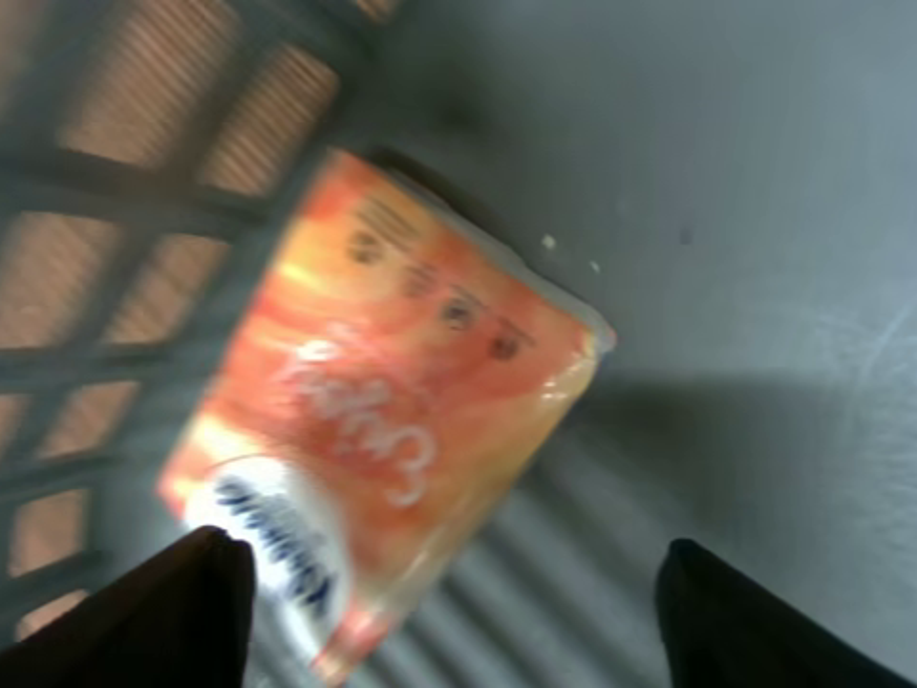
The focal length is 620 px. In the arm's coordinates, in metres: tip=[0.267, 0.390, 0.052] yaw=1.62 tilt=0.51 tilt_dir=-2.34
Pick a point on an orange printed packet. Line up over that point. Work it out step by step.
Orange printed packet: pixel (392, 413)
Spot straight below the gripper: (449, 561)
Gap right in the picture ≈ -0.009 m
Gap up in the picture ≈ 0.023 m
Picture right, in the arm's axes = (cos(yaw), sin(yaw)) = (cos(1.62), sin(1.62)) = (-0.049, 0.999)
Picture up, in the arm's axes = (-sin(yaw), cos(yaw)) = (-0.999, -0.049)
Move = gap right × picture right + gap up × picture up = -0.009 × (-0.049, 0.999) + 0.023 × (-0.999, -0.049) = (-0.023, -0.010) m
Target = tip + move = (0.267, 0.390) + (-0.023, -0.010) = (0.244, 0.380) m
Length of the move = √((-0.023)² + (-0.010)²) = 0.025 m
Already lined up (within 0.02 m)? 0.025 ≥ 0.02, so no
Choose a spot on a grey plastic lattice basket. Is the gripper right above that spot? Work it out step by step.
Grey plastic lattice basket: pixel (10, 172)
Spot straight below the gripper: (449, 561)
Gap right in the picture ≈ -0.045 m
Gap up in the picture ≈ 0.056 m
Picture right, in the arm's axes = (cos(yaw), sin(yaw)) = (cos(1.62), sin(1.62)) = (-0.049, 0.999)
Picture up, in the arm's axes = (-sin(yaw), cos(yaw)) = (-0.999, -0.049)
Move = gap right × picture right + gap up × picture up = -0.045 × (-0.049, 0.999) + 0.056 × (-0.999, -0.049) = (-0.054, -0.048) m
Target = tip + move = (0.267, 0.390) + (-0.054, -0.048) = (0.213, 0.342) m
Length of the move = √((-0.054)² + (-0.048)²) = 0.072 m
Lined up (within 0.02 m)? 0.072 ≥ 0.02, so no
